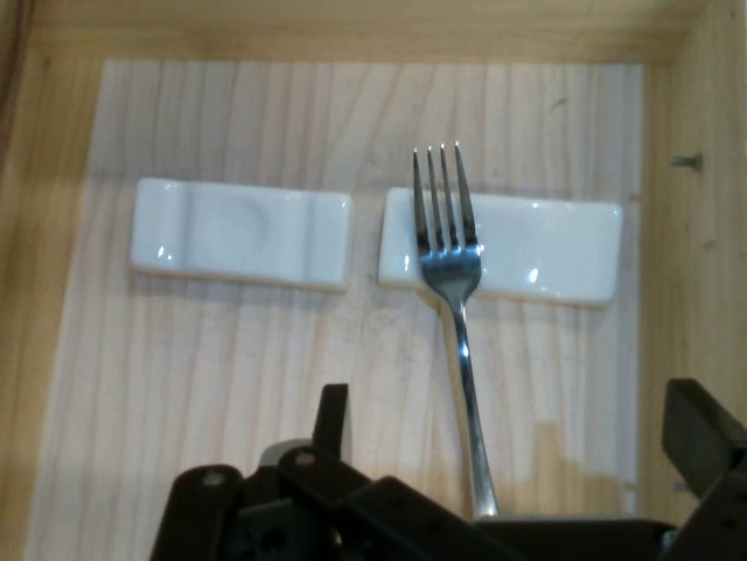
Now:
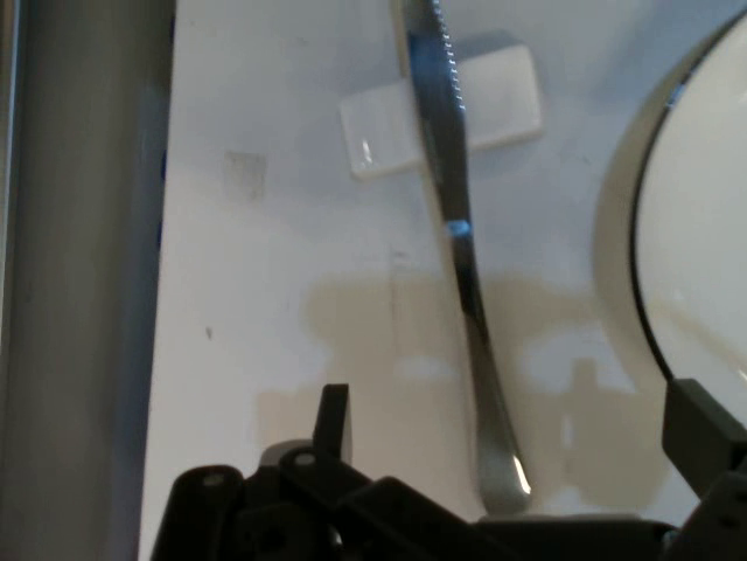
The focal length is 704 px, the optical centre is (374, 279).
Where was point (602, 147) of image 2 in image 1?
out of view
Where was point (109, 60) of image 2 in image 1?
out of view
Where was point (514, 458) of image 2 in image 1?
out of view
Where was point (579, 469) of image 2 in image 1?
out of view
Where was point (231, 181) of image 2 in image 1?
out of view
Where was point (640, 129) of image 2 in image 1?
out of view
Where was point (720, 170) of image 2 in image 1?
out of view
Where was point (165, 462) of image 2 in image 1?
out of view
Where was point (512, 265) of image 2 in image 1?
out of view
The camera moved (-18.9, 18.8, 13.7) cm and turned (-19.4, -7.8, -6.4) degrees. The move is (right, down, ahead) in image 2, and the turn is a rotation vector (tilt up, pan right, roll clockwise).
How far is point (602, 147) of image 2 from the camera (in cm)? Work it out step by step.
In image 1: out of view, so can't triangulate
Depth by eye ~ 26.4 cm
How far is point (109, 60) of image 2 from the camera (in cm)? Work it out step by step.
In image 1: out of view, so can't triangulate
Depth by eye ~ 56.1 cm
